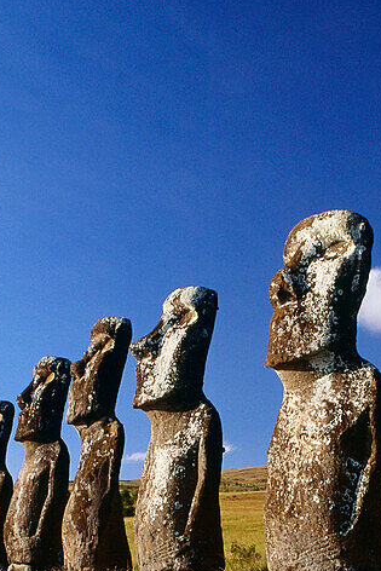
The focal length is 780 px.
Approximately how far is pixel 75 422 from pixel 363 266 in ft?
22.6

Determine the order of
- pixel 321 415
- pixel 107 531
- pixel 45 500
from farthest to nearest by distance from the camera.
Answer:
1. pixel 45 500
2. pixel 107 531
3. pixel 321 415

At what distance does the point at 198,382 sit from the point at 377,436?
4117 mm

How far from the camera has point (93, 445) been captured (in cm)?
1285

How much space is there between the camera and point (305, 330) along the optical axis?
8.11 m

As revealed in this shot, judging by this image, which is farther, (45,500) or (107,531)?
(45,500)

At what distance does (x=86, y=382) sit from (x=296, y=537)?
684 centimetres

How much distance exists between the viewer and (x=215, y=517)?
10.3m

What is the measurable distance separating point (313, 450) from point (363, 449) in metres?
0.50

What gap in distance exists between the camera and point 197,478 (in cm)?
1042

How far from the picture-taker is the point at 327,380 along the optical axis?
7953 millimetres

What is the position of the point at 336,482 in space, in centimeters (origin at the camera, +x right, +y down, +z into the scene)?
(143, 192, 734)

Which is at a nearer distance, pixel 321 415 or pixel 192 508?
pixel 321 415

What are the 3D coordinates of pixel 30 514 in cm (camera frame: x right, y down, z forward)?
(-301, 431, 1443)

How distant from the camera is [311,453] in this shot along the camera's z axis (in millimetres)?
7597

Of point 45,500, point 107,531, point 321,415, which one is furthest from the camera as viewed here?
point 45,500

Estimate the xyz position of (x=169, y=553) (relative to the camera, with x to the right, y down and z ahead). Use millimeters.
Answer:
(-298, 3579, 10037)

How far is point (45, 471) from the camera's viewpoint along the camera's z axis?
14.8 meters

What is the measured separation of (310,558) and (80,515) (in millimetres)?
6001

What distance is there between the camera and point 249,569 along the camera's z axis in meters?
12.2

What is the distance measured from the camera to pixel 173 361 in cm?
1112

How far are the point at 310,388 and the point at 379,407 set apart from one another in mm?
804

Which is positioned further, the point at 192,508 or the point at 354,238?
the point at 192,508
